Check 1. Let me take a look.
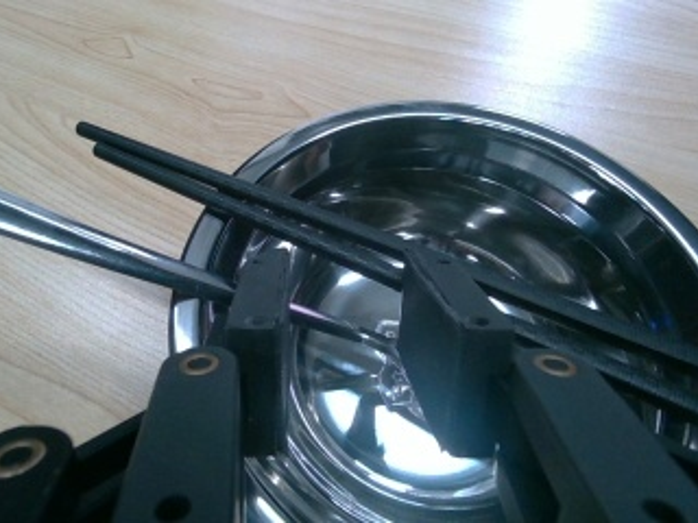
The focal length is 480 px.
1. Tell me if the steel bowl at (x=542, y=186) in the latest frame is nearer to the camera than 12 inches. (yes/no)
Yes.
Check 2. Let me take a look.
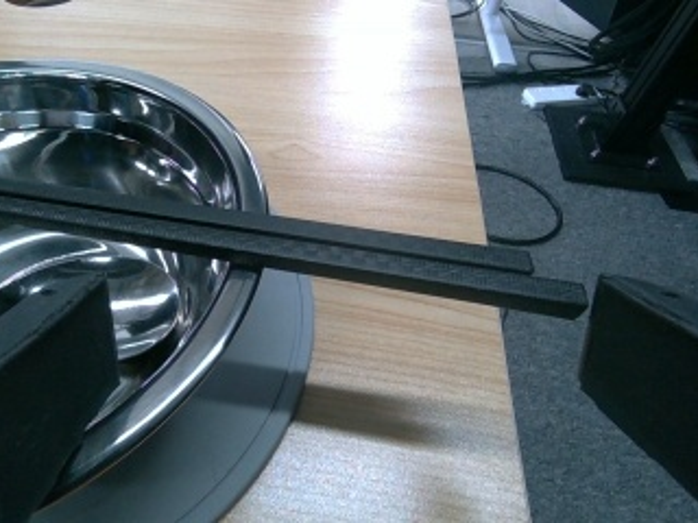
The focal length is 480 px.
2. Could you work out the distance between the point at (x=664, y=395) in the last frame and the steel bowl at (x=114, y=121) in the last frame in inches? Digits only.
6.0
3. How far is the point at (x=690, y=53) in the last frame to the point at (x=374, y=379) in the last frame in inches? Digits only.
50.5
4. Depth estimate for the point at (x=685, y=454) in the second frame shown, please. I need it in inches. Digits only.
2.9
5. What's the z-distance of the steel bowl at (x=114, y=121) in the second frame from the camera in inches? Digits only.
5.6
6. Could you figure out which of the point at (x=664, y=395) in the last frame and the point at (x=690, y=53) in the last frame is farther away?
point at (x=690, y=53) in the last frame
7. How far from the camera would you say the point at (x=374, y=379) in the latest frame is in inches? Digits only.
5.6
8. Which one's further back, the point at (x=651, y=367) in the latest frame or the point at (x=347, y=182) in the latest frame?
point at (x=347, y=182) in the latest frame
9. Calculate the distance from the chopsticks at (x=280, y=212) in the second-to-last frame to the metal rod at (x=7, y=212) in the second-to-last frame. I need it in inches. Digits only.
2.1
